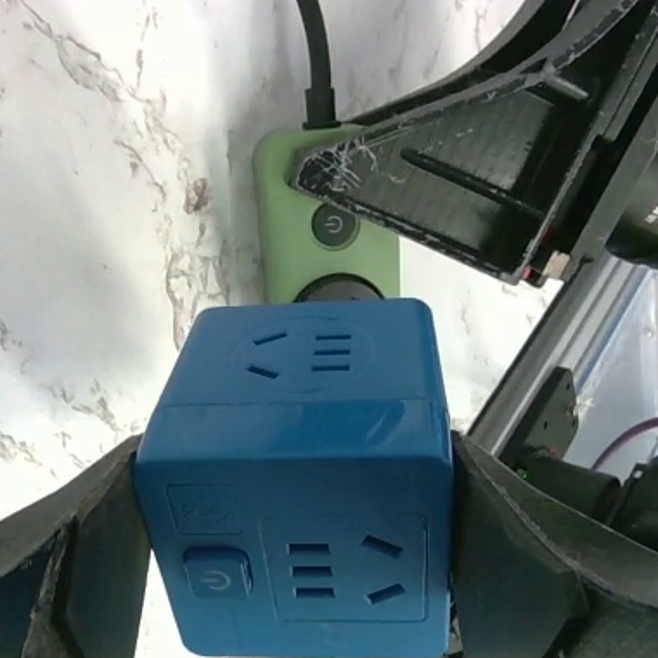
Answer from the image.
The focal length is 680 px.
<question>If a horizontal line sweeps down the photo from its top edge, which would it touch first, the cube located at [298, 482] or the strip?
a: the cube
b: the strip</question>
<answer>b</answer>
<question>Would the lens need a shorter focus distance for the strip than for the cube located at [298, 482]?
a: no
b: yes</question>
<answer>a</answer>
